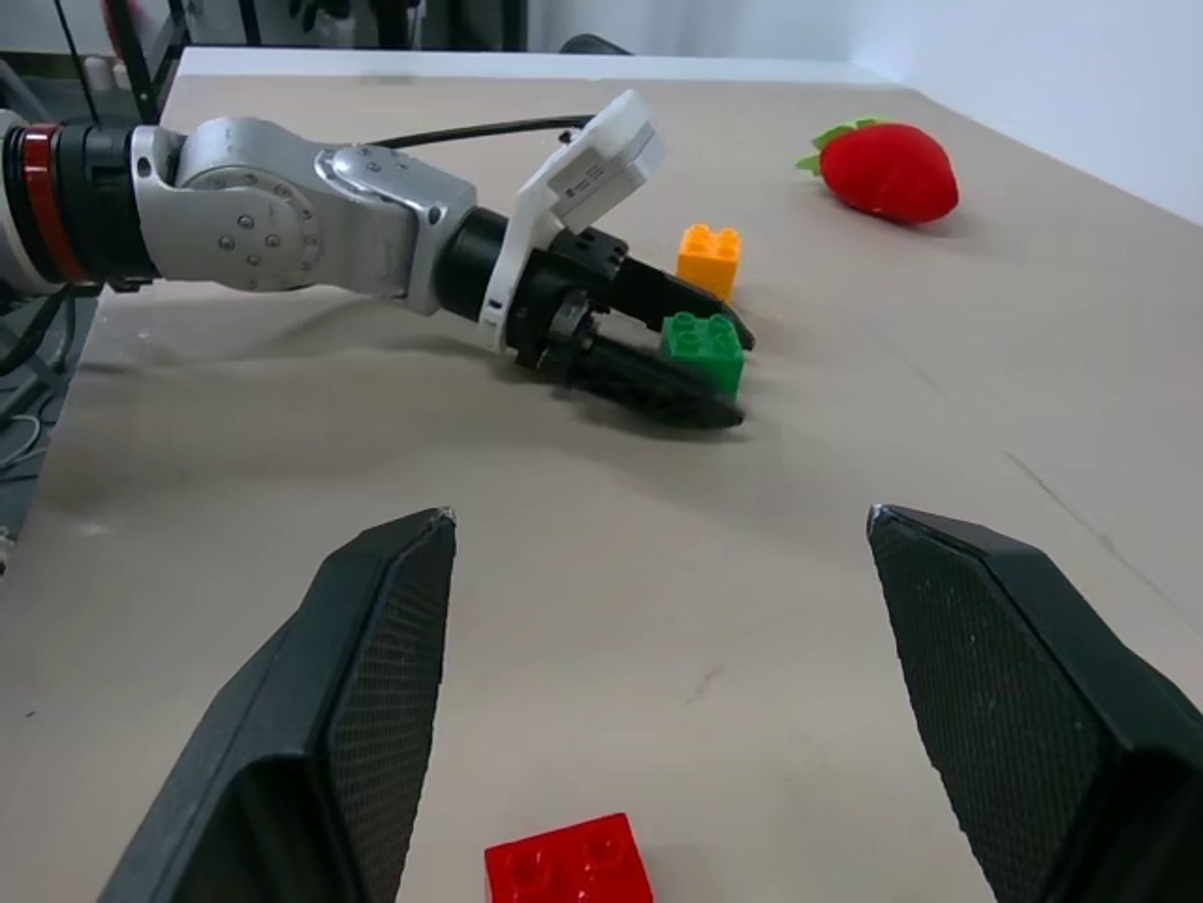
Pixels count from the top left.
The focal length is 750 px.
**Question:** How do the red strawberry and the yellow-orange cube seen at column 709, row 260 compare, which is closer to the camera?
**Answer:** Pretty sure it's the yellow-orange cube.

**Question:** Need the farther of the red cube seen at column 568, row 868 and the green cube seen at column 702, row 352 from the camera.
**Answer:** The green cube, it's more distant.

**Question:** What's your best estimate of how long the red strawberry is?
**Answer:** Probably 10.1 centimeters.

**Question:** Ignore everything else; how wide is the red strawberry?
**Answer:** Something like 6.0 centimeters.

